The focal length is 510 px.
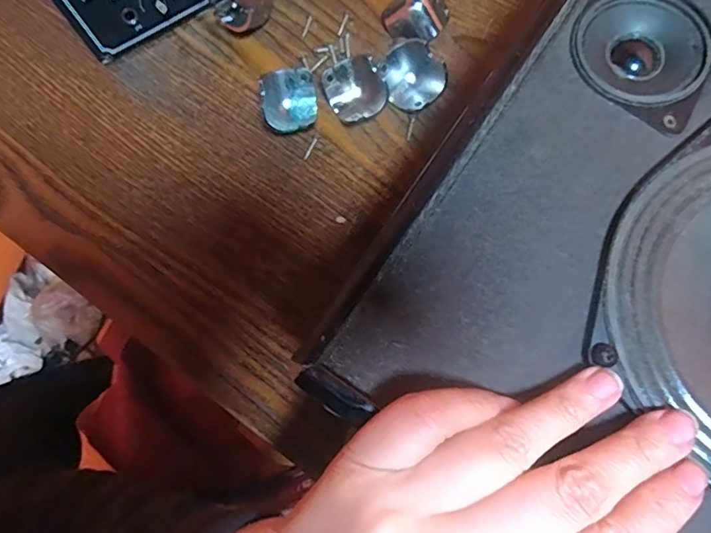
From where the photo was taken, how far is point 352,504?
0.463 ft

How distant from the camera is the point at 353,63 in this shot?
0.278m

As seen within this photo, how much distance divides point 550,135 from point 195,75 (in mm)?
208

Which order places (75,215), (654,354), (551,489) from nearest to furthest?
(551,489)
(654,354)
(75,215)

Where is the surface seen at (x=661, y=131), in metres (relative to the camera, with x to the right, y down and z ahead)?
(0.110, -0.048, 0.182)

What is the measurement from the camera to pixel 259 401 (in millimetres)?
256

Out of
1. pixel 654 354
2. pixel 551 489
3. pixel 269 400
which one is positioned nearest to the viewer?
pixel 551 489

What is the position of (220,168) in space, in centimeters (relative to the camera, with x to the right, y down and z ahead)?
(-7.5, -5.4, 28.6)

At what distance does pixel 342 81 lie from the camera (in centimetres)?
28.1

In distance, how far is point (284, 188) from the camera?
28.1 centimetres

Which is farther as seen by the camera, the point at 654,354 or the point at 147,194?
the point at 147,194

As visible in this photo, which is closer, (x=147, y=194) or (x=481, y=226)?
(x=481, y=226)

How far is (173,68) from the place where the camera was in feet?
0.982

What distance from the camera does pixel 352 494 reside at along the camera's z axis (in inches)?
5.60

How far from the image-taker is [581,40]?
0.633 feet

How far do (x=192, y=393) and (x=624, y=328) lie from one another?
318 millimetres

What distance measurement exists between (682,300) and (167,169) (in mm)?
252

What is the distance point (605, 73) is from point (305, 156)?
0.154 m

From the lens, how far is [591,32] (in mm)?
195

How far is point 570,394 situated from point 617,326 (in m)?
0.031

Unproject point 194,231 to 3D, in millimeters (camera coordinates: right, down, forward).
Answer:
(-88, -19, 281)

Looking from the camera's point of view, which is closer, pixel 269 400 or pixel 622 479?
pixel 622 479

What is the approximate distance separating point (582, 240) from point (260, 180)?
0.174m
